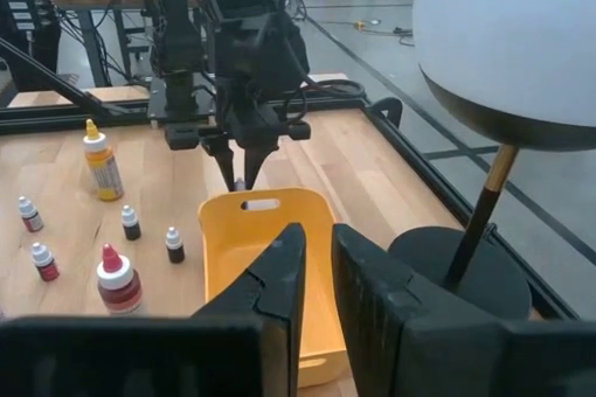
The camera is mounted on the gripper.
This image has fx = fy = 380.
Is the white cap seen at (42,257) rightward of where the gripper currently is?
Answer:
No
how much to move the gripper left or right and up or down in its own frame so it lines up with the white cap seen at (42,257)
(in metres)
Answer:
0.267 m left, 0.161 m down
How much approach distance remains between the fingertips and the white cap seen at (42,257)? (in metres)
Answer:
Approx. 0.256 m
